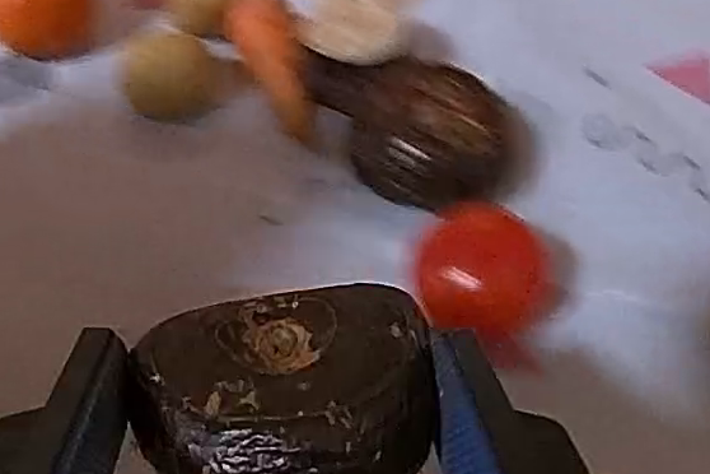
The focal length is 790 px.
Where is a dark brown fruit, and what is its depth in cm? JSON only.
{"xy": [281, 405], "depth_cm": 10.1}
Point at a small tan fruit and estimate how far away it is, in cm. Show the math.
Location: (168, 71)
Edges: (120, 76), (222, 76)
Size in the image = 222 - 120 = 102 px
Real size ≈ 2.9 cm
Distance from the camera = focal length · real size / size in the image = 790 · 2.9 / 102 = 22.5 cm
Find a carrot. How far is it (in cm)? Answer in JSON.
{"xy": [261, 21], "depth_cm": 23.2}
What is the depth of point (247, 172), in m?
0.207
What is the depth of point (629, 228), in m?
0.182
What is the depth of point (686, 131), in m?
0.205
